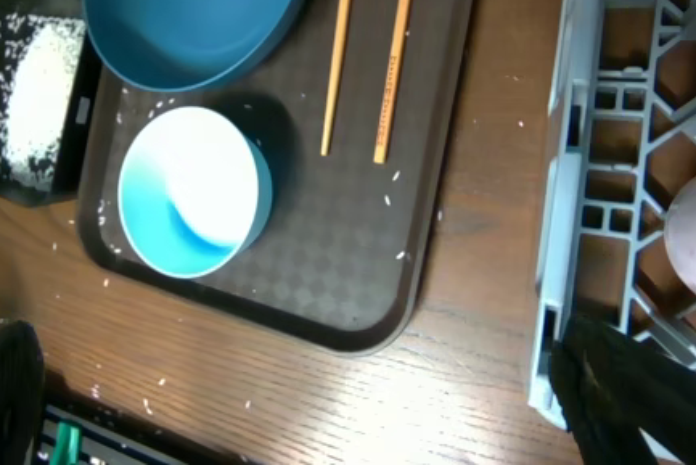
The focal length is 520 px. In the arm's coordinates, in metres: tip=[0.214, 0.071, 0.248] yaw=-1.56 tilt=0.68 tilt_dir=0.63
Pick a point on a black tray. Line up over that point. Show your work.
Black tray: at (320, 285)
Going straight down, the gripper lands at: (467, 271)
Offset right in the picture ≈ -0.098 m
Offset up in the picture ≈ -0.013 m
Picture right, in the arm's axes = (cos(yaw), sin(yaw)) = (cos(-1.56), sin(-1.56)) = (0.011, -1.000)
Picture up, in the arm's axes = (-sin(yaw), cos(yaw)) = (1.000, 0.011)
Move = offset right · picture right + offset up · picture up = -0.098 · (0.011, -1.000) + (-0.013) · (1.000, 0.011) = (-0.014, 0.098) m
New position = tip + move = (0.214, 0.071) + (-0.014, 0.098) = (0.200, 0.169) m
Length of the move = √((-0.014)² + 0.098²) = 0.099 m
Already lined up (within 0.02 m)? 0.099 ≥ 0.02, so no
